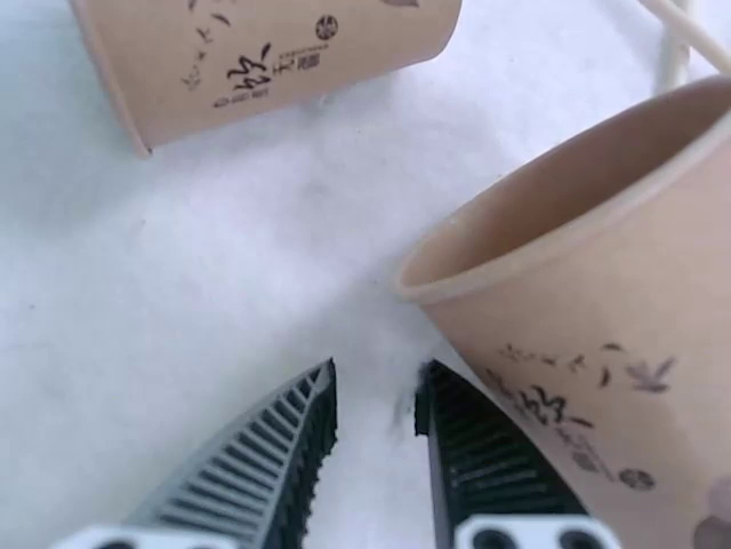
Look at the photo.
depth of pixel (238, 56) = 0.11 metres.
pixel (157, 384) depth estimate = 0.14 metres.
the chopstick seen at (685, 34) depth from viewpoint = 0.18 metres.
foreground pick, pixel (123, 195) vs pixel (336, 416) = Pixel (336, 416).
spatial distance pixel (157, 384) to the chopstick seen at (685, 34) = 0.20 metres.
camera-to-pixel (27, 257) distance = 0.15 metres.
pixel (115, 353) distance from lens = 0.14 metres.
